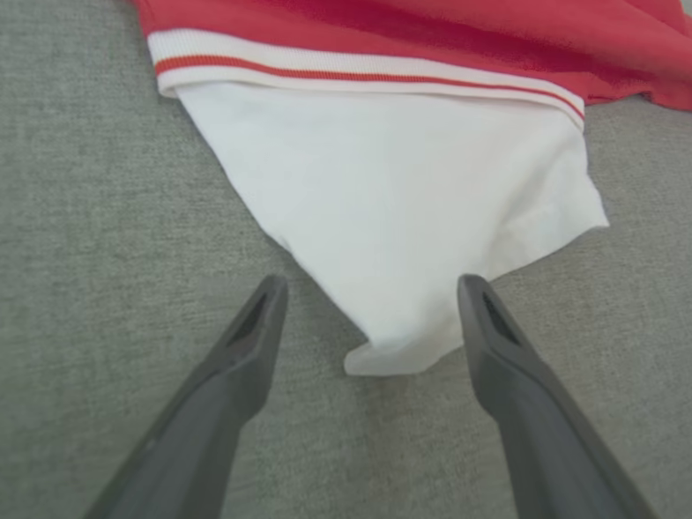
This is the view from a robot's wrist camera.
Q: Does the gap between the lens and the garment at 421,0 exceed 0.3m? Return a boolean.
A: False
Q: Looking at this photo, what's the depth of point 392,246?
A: Around 0.117m.
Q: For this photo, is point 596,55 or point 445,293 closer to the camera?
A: Point 445,293.
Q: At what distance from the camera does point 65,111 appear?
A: Around 0.111m.
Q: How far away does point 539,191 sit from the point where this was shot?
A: Around 0.143m.
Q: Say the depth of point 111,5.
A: Around 0.130m.
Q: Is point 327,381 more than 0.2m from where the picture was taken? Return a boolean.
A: False
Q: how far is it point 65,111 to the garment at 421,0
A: Around 0.116m.
